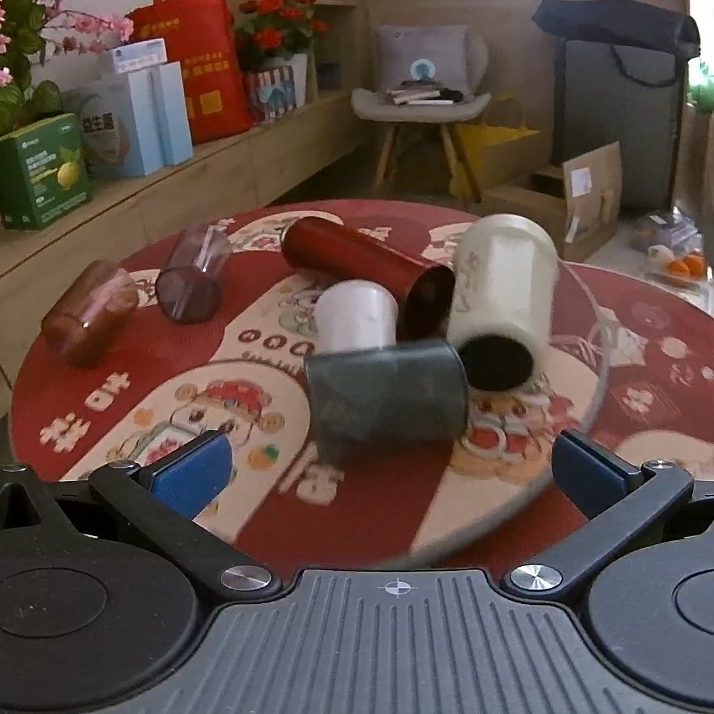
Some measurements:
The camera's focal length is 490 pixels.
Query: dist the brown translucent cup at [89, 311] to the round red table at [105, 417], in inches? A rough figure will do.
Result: About 4 inches.
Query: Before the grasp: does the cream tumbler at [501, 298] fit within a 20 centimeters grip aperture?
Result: Yes.
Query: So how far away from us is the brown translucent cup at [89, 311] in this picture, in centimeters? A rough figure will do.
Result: About 38 centimeters.
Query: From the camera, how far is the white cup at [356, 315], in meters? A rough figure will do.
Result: About 0.34 meters.
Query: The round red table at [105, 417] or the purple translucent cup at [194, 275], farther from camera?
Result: The purple translucent cup.
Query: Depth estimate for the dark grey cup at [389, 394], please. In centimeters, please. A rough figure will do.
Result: About 28 centimeters.
